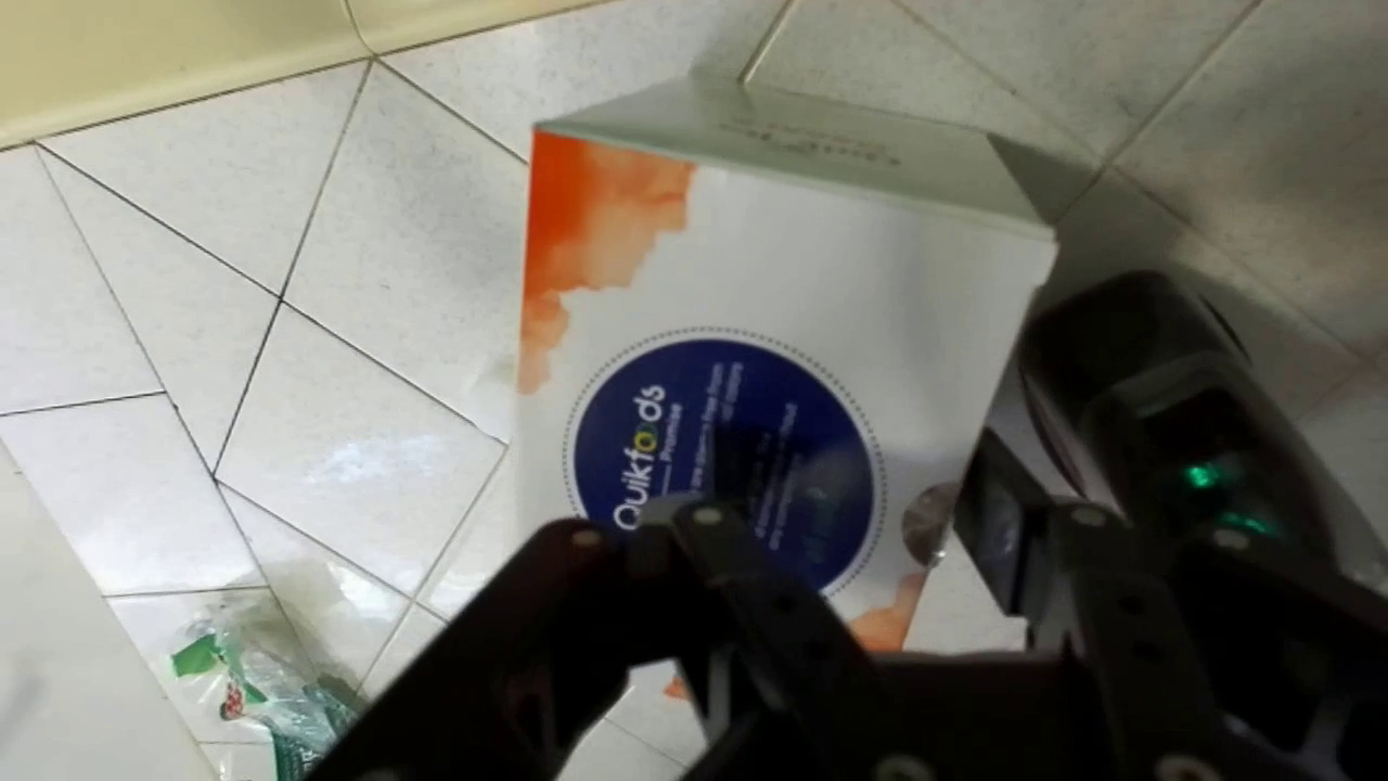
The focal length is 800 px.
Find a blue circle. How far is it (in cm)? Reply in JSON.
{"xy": [710, 421], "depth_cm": 15.5}
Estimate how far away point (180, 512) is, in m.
0.386
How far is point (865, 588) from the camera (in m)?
0.161
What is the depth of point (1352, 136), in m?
0.232
